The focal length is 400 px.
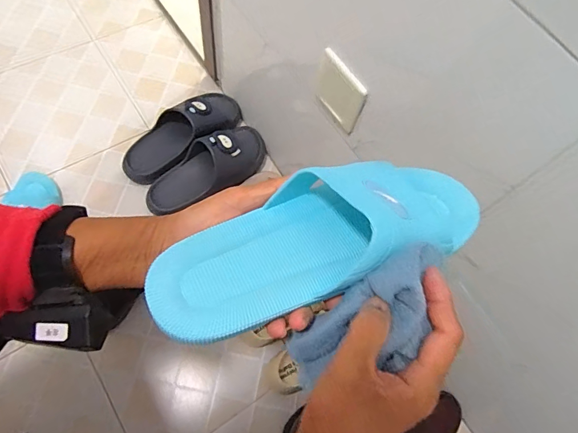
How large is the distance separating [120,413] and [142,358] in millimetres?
98

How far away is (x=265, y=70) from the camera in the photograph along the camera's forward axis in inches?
37.04

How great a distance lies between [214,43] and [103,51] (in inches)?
12.92

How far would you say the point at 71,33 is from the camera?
1027 mm

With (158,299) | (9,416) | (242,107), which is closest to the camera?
(158,299)

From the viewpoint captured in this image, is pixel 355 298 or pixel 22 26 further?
pixel 22 26

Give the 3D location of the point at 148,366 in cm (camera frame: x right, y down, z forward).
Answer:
(-25.7, 27.5, 74.0)

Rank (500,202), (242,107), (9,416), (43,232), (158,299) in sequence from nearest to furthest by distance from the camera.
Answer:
(158,299), (43,232), (500,202), (9,416), (242,107)

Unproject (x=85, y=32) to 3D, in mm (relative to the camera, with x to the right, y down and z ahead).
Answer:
(-522, -473, 1034)

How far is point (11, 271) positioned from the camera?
288 millimetres

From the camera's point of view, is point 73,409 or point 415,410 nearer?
point 415,410

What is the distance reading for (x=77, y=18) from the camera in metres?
1.040

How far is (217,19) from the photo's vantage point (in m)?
0.836

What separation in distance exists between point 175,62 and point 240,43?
0.216 m

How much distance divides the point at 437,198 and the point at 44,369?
2.437 ft

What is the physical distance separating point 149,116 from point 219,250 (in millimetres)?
762

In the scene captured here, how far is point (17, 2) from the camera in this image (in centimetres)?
105.5

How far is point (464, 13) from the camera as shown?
764 millimetres

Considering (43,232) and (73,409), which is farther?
(73,409)

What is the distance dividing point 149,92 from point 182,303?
838 mm

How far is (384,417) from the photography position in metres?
0.226

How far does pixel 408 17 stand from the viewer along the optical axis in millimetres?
791

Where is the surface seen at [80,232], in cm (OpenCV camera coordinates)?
(-15.8, 1.2, 30.6)
